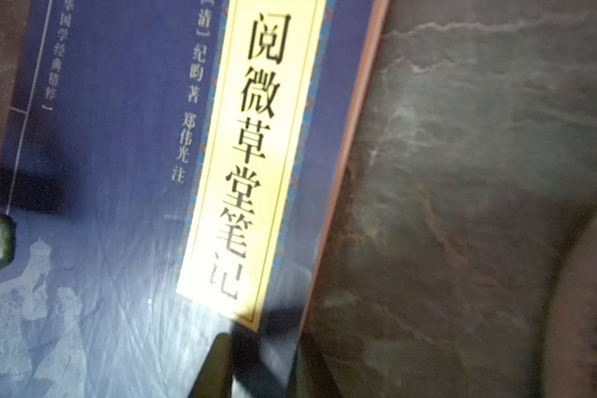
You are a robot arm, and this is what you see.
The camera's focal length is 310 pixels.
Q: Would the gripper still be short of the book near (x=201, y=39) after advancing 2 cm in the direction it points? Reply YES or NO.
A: YES
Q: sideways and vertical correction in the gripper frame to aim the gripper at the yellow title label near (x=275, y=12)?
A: 0.2 cm to the right, 8.8 cm up
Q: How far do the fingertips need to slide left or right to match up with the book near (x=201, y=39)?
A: 2.1 cm to the left
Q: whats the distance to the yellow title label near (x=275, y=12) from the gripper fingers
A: 9.6 cm
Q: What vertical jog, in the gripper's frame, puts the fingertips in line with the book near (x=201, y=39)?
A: 8.0 cm up
